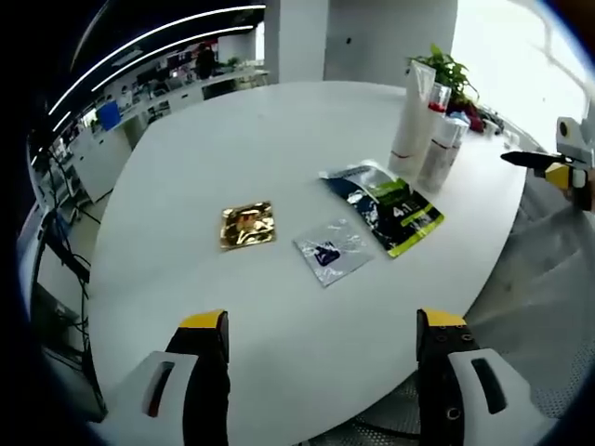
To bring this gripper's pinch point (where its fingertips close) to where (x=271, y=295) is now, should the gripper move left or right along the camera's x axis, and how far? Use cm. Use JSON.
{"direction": "left", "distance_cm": 3.9}

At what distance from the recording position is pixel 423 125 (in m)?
0.237

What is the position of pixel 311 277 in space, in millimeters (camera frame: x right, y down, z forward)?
(-4, 46, 183)

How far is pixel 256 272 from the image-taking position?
18.2 centimetres

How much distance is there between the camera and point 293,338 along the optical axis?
0.476 ft

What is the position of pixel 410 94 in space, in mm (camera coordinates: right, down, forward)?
(127, -181, 197)

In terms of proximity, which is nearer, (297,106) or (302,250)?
(302,250)

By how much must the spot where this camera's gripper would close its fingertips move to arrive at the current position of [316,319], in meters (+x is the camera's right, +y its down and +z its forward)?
(0.003, 0.027, 0.033)

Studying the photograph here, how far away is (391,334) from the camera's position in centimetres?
14.8

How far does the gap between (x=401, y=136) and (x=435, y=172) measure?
7.5cm

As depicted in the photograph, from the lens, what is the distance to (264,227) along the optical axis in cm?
21.9

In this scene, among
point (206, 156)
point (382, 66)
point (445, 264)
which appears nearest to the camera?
point (445, 264)

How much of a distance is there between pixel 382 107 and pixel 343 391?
78.4 cm

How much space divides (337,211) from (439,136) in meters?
0.181

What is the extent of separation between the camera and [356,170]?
29.2 cm

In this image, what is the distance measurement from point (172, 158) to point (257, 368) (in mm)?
435

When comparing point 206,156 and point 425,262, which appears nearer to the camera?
point 425,262

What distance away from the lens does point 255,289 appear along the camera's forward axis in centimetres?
17.2

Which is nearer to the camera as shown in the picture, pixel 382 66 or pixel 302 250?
pixel 302 250

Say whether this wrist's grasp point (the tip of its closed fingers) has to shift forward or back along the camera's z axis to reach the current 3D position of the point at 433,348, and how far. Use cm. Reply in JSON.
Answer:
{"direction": "back", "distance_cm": 6.9}

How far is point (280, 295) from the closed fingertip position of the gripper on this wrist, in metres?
0.055

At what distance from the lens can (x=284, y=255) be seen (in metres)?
0.197

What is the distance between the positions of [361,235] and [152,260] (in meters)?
0.257

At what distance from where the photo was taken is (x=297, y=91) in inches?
27.29

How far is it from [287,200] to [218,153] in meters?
0.206

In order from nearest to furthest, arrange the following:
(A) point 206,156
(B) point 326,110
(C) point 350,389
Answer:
(C) point 350,389, (A) point 206,156, (B) point 326,110

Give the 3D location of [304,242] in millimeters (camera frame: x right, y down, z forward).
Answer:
(-13, 15, 207)
